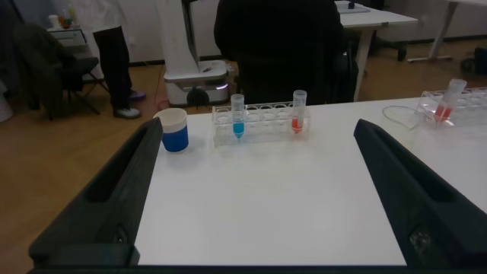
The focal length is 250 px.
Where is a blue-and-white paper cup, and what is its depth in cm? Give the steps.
Pixel: (171, 116)
Edges: (168, 109), (182, 149)
Span in pixels = sqrt((182 - 168)^2 + (149 - 109)^2) = 42 px
Real span: about 10.1 cm
Depth = focal length * real span / span in pixels = 250 * 10.1 / 42 = 60.1 cm
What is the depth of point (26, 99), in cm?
214.9
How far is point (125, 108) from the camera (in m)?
2.217
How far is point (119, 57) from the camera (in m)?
1.992
